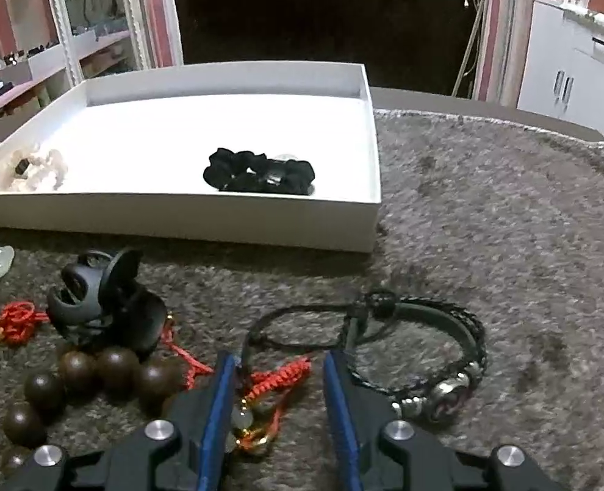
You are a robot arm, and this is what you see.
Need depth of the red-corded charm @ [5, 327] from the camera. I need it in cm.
14.8 centimetres
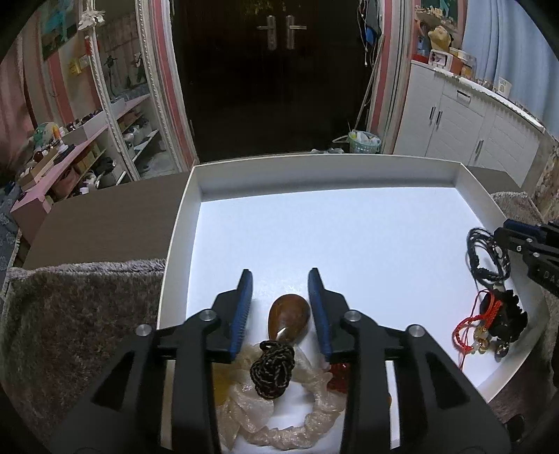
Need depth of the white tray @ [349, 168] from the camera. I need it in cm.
20.7 centimetres
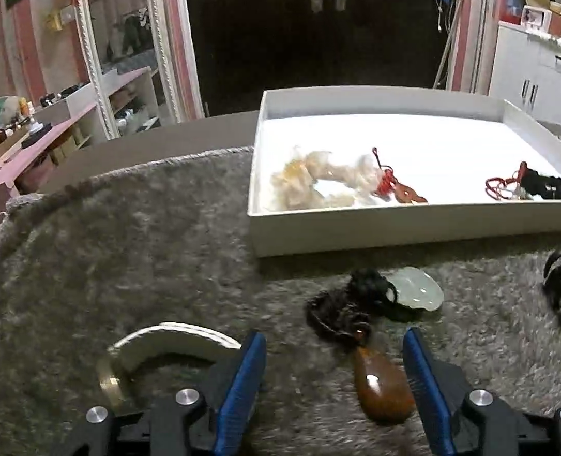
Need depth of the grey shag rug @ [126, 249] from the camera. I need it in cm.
22.6 centimetres
